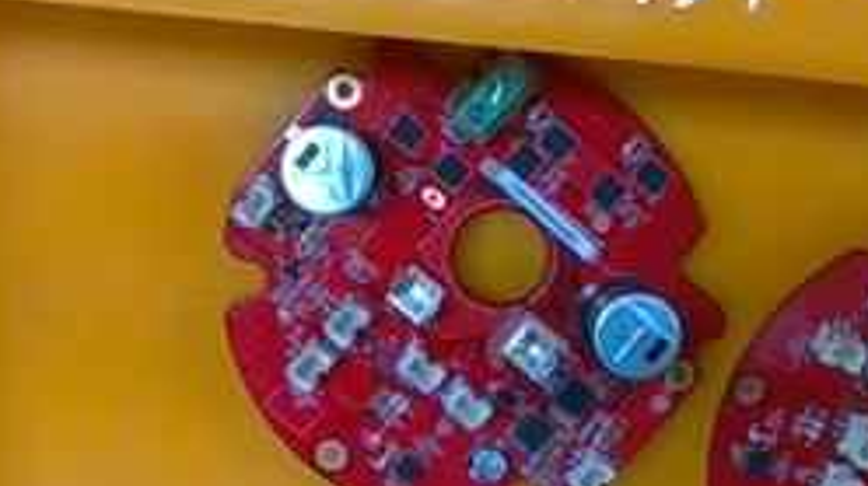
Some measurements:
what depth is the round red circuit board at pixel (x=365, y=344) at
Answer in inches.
10.3 inches

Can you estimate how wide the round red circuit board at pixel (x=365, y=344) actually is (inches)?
3.6 inches

